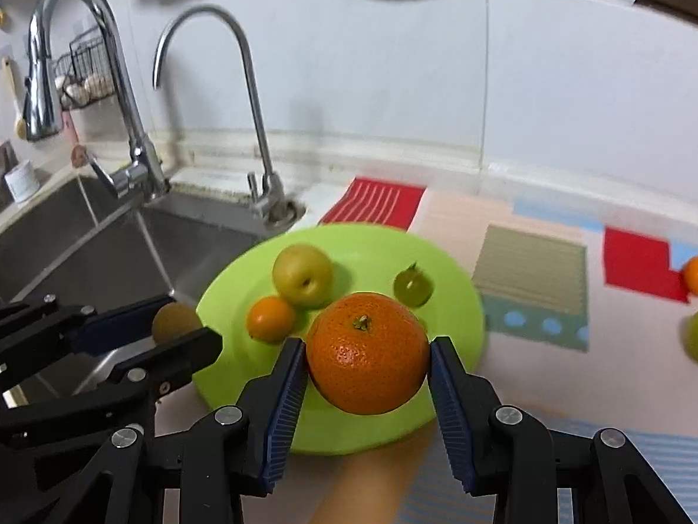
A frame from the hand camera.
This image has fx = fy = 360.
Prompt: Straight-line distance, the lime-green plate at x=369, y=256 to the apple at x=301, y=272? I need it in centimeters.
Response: 8.0 cm

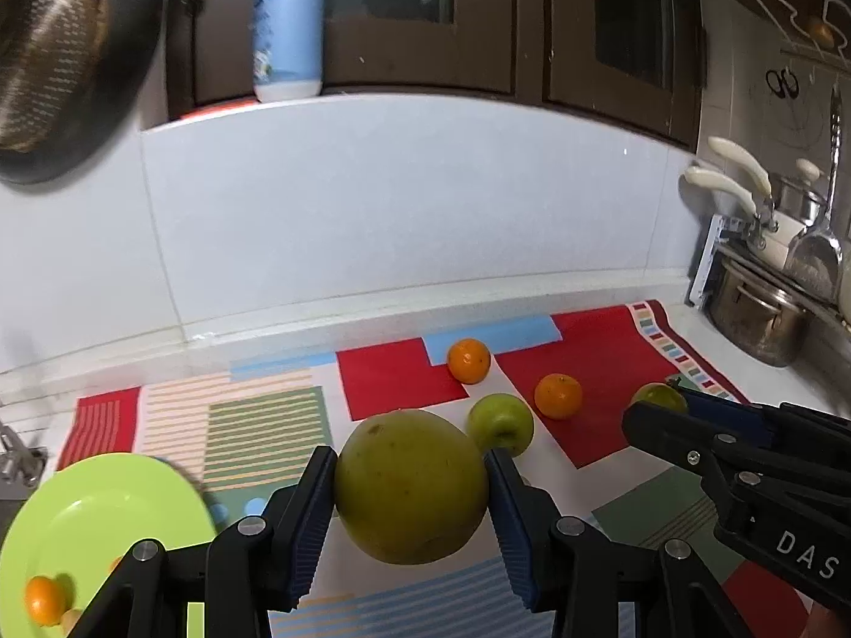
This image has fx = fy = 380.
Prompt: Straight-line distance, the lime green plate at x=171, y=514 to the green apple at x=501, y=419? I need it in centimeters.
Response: 23.9 cm

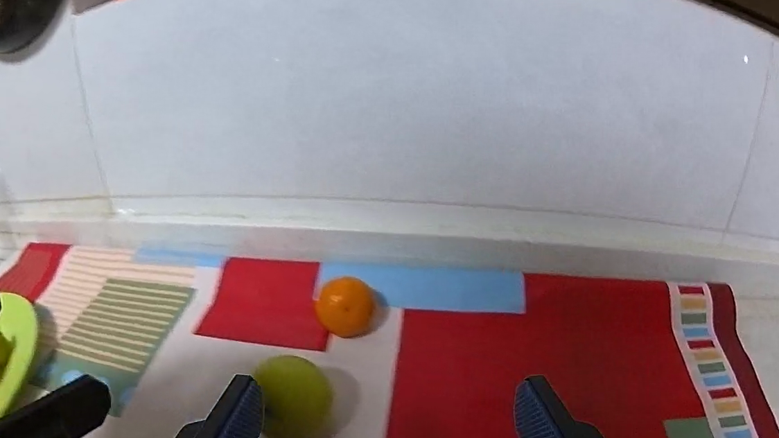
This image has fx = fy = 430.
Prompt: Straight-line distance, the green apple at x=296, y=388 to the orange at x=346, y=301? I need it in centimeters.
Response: 8.5 cm

